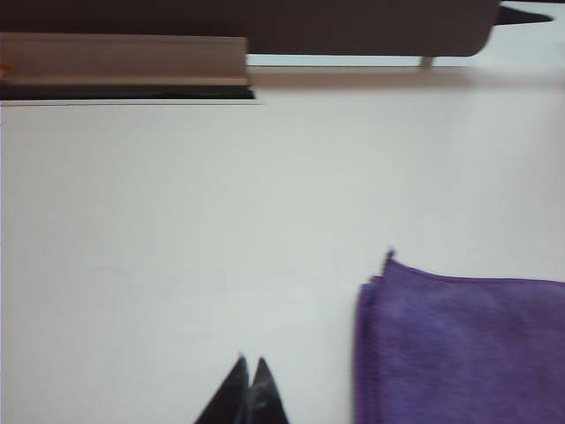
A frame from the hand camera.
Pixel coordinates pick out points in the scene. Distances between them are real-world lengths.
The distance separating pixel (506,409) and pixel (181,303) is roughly 7.4 inches.
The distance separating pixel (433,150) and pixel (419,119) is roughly 3.3 inches.
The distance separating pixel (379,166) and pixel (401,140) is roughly 2.9 inches.
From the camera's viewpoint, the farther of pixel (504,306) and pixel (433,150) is pixel (433,150).
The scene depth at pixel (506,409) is 7.8 inches.
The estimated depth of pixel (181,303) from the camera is 10.0 inches.
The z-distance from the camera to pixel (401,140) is 18.3 inches.
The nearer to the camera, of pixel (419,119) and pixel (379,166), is pixel (379,166).
